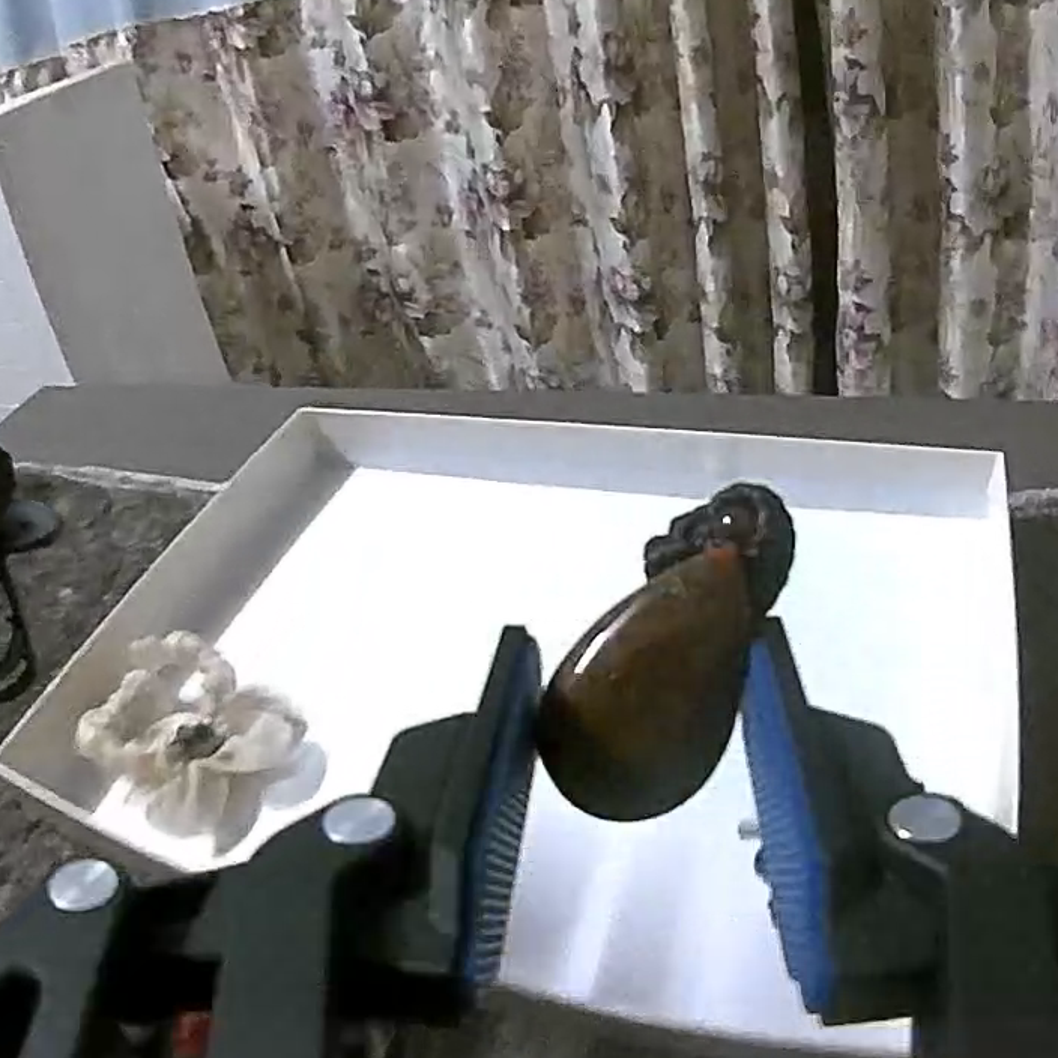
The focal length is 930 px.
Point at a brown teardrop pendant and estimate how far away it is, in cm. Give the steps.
Position in the image: (645, 696)
Edge pixels: (583, 809), (736, 547)
Apparent span = √((736 - 583)² + (809 - 547)²) = 303 px
Physical span ≈ 4.0 cm
Distance = focal length × physical span / apparent span = 930 × 4.0 / 303 = 12.3 cm
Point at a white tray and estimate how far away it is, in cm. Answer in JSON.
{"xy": [361, 568], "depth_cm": 38.8}
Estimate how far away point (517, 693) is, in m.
0.11
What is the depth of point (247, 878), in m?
0.07
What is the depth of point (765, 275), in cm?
153.6
